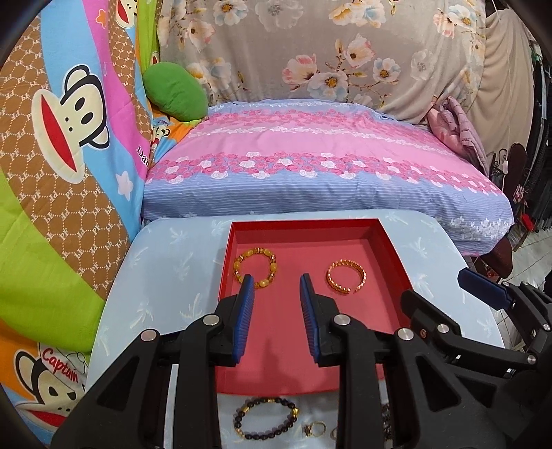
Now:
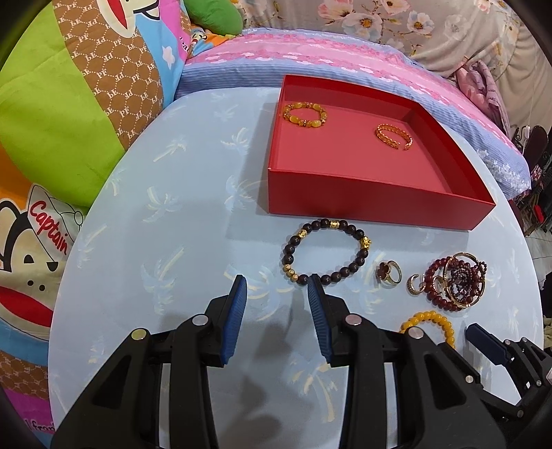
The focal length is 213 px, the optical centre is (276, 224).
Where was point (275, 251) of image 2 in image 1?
[229, 419]
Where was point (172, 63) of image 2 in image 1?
[130, 191]
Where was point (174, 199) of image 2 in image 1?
hidden
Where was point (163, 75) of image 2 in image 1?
[122, 212]
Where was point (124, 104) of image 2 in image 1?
[92, 260]
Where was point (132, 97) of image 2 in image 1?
[98, 251]
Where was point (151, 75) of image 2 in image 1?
[110, 219]
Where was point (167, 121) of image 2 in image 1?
[134, 270]
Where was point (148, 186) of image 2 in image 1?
hidden
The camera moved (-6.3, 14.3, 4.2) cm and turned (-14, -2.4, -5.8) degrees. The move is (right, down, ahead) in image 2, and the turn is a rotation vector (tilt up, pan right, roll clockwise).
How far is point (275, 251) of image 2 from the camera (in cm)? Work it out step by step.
In image 1: (229, 419)
Lens distortion: too large to triangulate
Estimated depth ≈ 16.2 cm
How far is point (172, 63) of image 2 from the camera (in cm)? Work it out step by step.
In image 1: (130, 191)
Lens distortion: too large to triangulate
Estimated depth ≈ 30.3 cm
